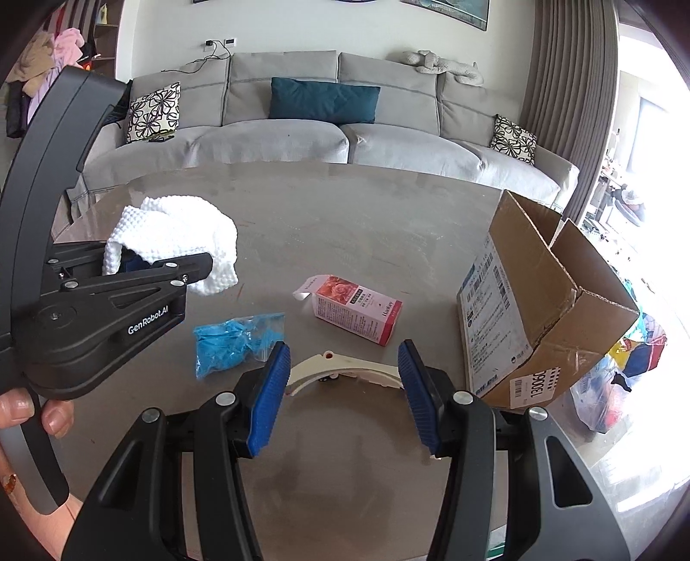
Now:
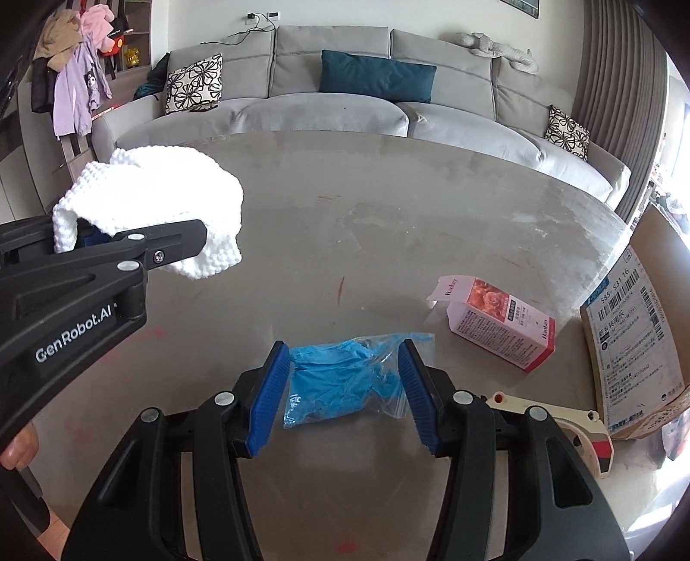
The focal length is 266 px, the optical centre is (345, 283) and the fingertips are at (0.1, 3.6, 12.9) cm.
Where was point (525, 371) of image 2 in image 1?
[381, 345]
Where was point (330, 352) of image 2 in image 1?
[219, 327]
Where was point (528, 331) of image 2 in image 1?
[369, 311]
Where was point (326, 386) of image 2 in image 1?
[219, 348]
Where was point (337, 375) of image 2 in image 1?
[225, 341]
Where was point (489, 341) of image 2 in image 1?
[341, 321]
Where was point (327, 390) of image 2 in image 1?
[220, 350]
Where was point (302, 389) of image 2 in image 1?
[205, 351]
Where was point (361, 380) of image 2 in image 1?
[240, 342]
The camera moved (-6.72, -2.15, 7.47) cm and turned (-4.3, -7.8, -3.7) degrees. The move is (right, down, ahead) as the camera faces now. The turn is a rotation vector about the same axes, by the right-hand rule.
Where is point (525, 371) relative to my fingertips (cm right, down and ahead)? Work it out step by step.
Match in image 1: (381, 345)
Lens distortion: too large to triangulate
Depth ≈ 14.4 cm
Right of the camera ≈ 12.4 cm
Down from the camera ≈ 6.0 cm
From the fingertips = (right, down, depth) − fingertips = (12.4, 6.0, 14.4) − (0.1, 3.6, 12.9) = (12.3, 2.4, 1.5) cm
Is that point where the fingertips would close? no
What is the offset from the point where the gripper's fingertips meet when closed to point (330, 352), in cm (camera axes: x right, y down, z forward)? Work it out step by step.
Match in image 1: (219, 327)
Lens distortion: too large to triangulate
Depth ≈ 13.5 cm
Right of the camera = (x − centre x) × depth ÷ focal length = (330 − 345) × 13.5 ÷ 266 = -0.8 cm
Down from the camera = (y − centre y) × depth ÷ focal length = (352 − 283) × 13.5 ÷ 266 = 3.5 cm
From the fingertips = (right, down, depth) − fingertips = (-0.8, 3.5, 13.5) − (0.1, 3.6, 12.9) = (-0.9, -0.1, 0.6) cm
Is that point where the fingertips would close? maybe
